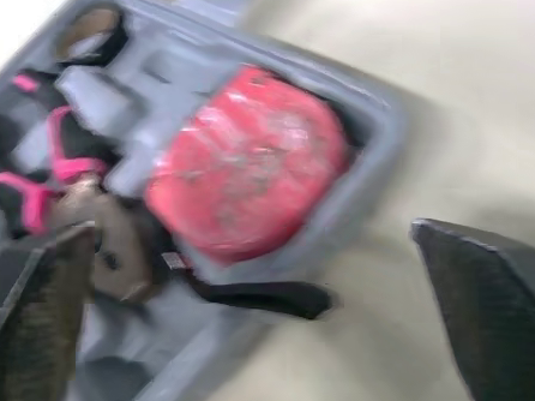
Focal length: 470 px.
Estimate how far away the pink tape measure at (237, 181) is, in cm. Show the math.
Physical size ≈ 5.5 cm
Endpoints: (189, 244), (307, 93)
Size in the image = √((307 - 189)² + (244 - 93)²) = 192 px
Depth = focal length × physical size / size in the image = 470 × 5.5 / 192 = 13.5 cm
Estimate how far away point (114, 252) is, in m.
0.15
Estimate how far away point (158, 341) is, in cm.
13.1
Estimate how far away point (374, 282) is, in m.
0.12
